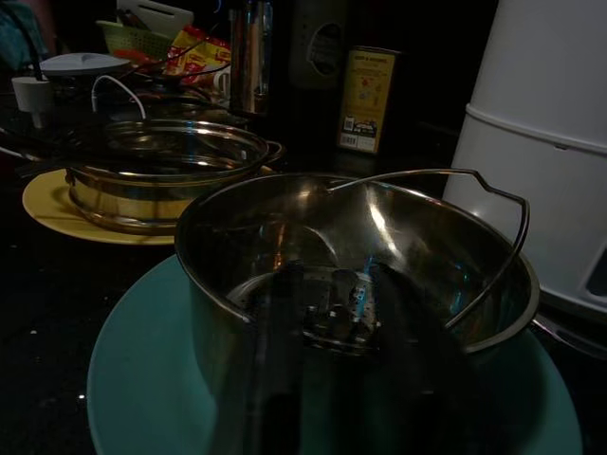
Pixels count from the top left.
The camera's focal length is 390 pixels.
The spot at pixel (165, 130) lies at roughly 36.9 cm from the camera.
Along the camera's viewing axis, the spot at pixel (376, 233) is 22.2 cm out.
The depth of the spot at pixel (542, 161) is 24.7 cm.
The estimated depth of the spot at pixel (193, 229) from the camera is 16.7 cm.
The z-distance from the camera to the spot at pixel (308, 76) is 50.8 cm.
